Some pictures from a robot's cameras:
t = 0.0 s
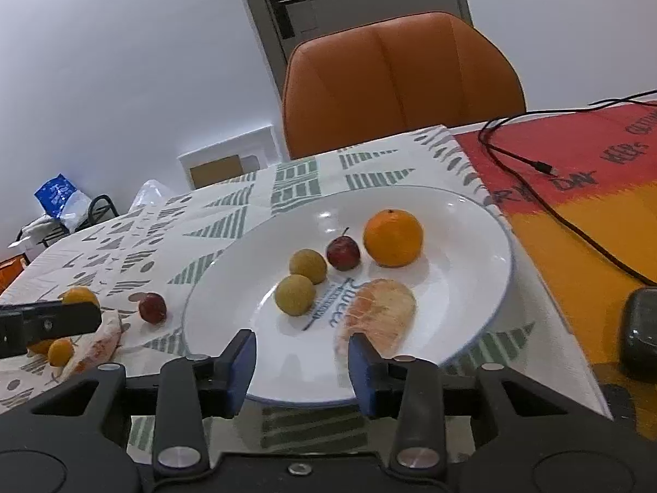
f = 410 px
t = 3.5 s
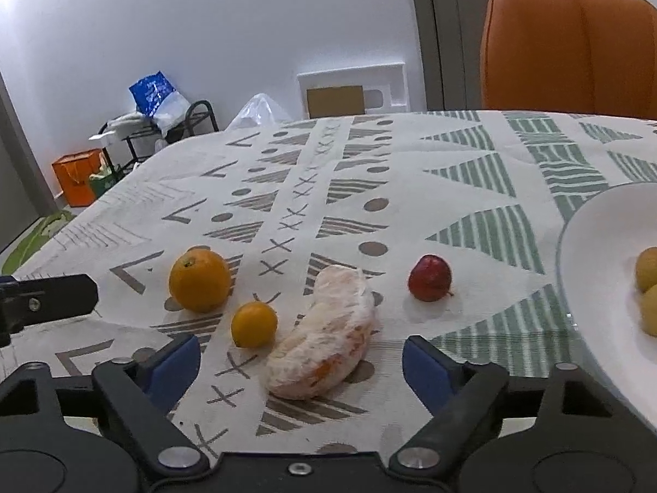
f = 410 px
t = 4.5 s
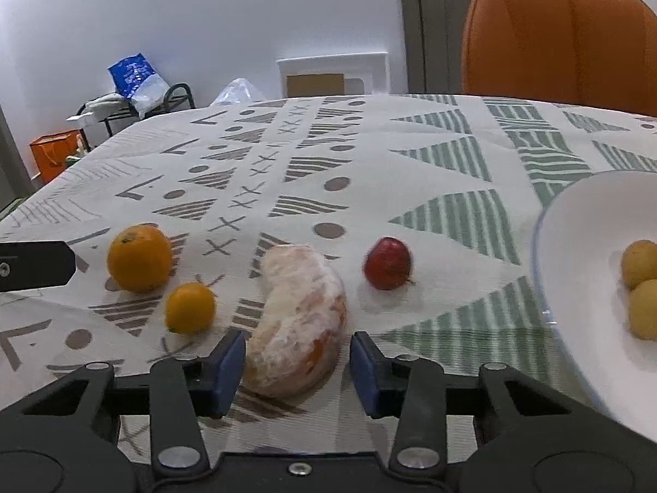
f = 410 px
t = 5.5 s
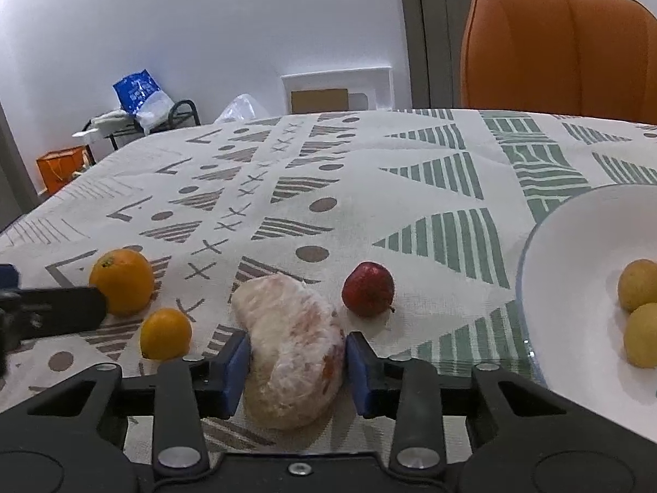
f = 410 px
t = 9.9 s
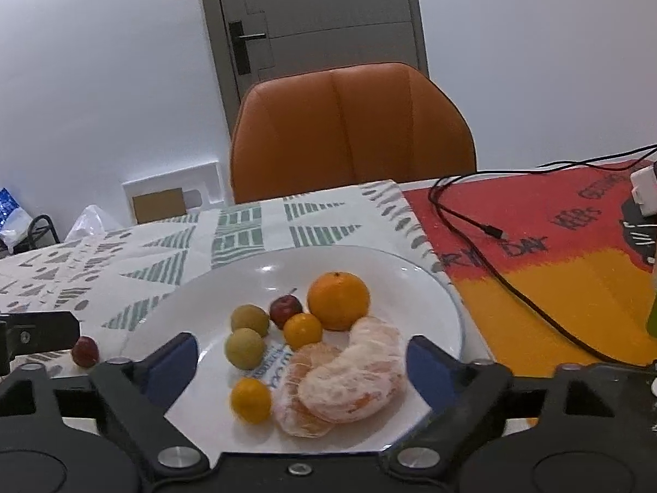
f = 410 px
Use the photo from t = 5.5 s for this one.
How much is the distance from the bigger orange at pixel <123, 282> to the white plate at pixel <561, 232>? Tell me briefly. The bigger orange at pixel <123, 282> and the white plate at pixel <561, 232> are 22 centimetres apart.
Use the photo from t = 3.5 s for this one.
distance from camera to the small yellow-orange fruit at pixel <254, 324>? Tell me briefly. The small yellow-orange fruit at pixel <254, 324> is at a depth of 21 centimetres.
